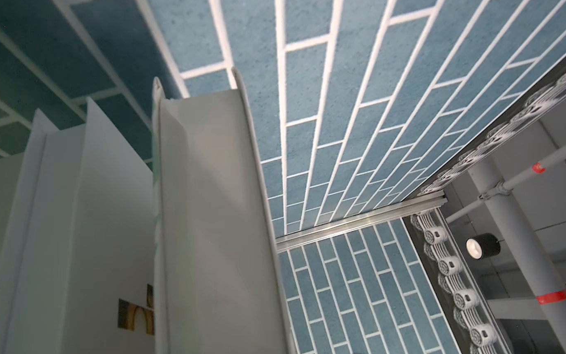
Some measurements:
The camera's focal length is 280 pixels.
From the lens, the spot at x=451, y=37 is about 268 mm away.
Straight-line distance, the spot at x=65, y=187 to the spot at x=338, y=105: 258 mm.
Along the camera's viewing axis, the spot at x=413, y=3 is 227 mm out.
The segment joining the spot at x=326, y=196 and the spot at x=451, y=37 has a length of 335 mm.
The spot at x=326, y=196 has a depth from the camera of 559 mm.
